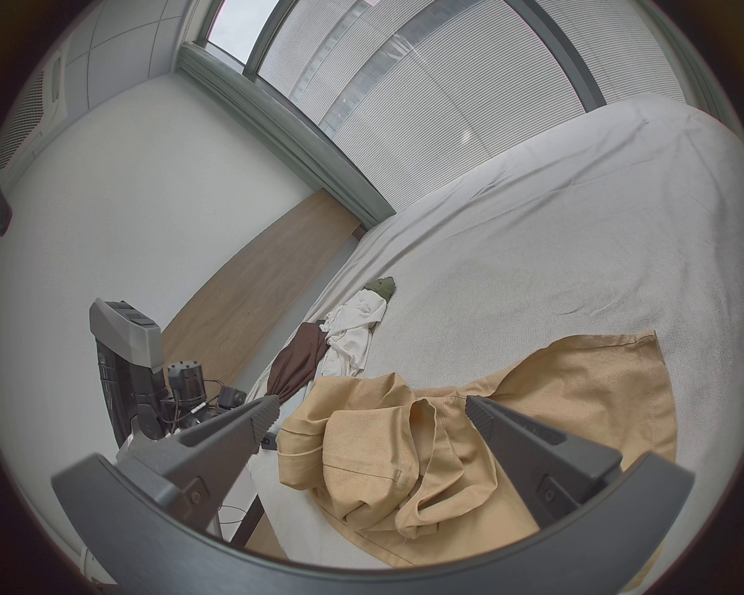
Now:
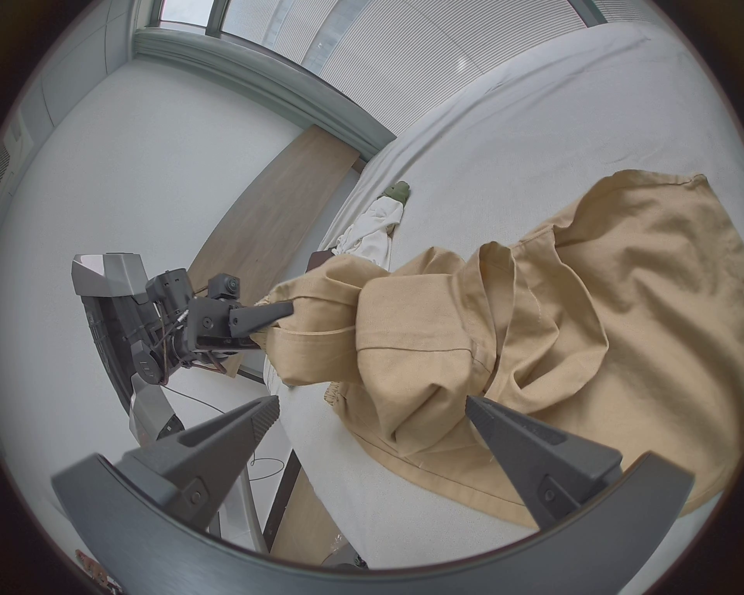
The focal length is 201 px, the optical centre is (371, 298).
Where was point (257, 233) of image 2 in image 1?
[254, 287]
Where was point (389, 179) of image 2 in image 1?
[380, 266]
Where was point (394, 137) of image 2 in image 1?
[393, 213]
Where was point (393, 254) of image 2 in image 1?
[370, 352]
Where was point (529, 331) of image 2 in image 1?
[442, 467]
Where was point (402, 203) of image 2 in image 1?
[386, 301]
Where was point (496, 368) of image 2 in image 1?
[417, 484]
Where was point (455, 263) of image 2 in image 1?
[407, 395]
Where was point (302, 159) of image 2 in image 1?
[307, 222]
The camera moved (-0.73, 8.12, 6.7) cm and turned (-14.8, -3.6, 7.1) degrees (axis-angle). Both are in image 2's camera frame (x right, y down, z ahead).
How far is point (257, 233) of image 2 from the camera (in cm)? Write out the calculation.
Match in image 1: (254, 287)
Lens distortion: too large to triangulate
Depth ≈ 84.5 cm
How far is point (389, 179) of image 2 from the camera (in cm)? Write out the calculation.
Match in image 1: (380, 266)
Lens distortion: too large to triangulate
Depth ≈ 59.4 cm
